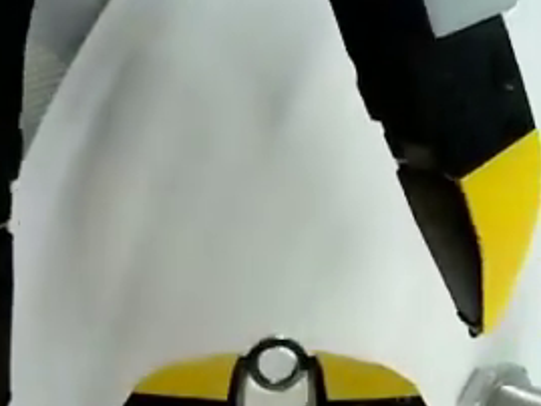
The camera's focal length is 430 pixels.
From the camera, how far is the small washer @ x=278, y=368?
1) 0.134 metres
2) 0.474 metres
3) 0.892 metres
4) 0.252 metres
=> 1)
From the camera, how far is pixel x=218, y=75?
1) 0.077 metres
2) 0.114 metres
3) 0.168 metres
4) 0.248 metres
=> 3)
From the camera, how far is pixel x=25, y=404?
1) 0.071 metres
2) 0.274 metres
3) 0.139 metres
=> 3)
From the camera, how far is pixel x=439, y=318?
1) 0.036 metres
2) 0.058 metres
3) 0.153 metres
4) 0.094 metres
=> 3)
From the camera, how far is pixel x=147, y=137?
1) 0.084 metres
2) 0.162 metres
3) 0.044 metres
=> 2)
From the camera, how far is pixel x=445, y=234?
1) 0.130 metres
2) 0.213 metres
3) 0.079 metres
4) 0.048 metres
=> 3)
